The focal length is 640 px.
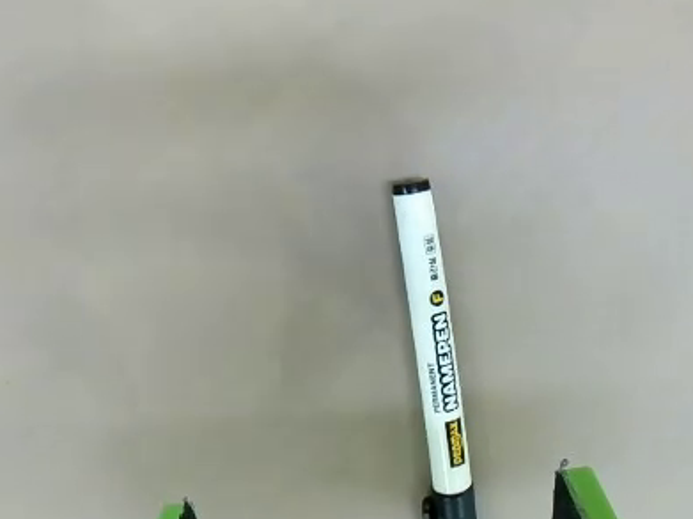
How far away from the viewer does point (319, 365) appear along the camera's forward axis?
7.18 inches

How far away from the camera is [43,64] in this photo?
0.535ft

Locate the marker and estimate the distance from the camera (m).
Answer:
[443, 402], 0.178 m

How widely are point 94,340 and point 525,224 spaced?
13.0 cm

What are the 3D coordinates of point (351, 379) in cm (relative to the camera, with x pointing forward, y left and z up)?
(18.4, -0.2, -3.5)

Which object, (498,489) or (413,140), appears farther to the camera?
(498,489)

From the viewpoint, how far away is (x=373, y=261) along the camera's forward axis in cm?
17.7

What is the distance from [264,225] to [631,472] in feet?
0.48

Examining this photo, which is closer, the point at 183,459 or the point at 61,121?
the point at 61,121

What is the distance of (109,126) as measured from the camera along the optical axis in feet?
0.55

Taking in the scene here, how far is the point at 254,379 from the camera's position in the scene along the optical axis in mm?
183

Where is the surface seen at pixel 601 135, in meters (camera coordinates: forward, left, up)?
(0.172, -0.073, 0.037)

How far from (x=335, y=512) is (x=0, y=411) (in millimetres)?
115

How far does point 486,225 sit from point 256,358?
0.249ft

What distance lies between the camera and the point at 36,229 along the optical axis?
0.17 m

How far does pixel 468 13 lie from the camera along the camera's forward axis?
164mm

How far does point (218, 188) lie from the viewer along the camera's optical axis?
0.17 metres
